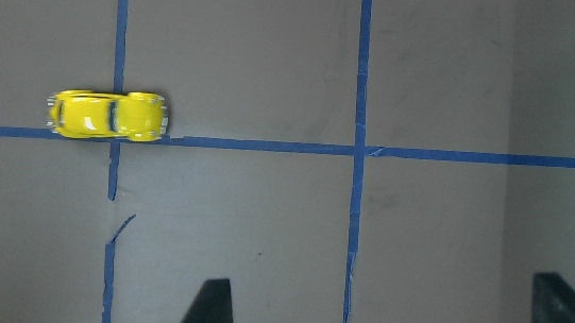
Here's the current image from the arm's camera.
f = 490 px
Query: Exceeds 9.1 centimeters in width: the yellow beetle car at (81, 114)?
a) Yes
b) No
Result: b
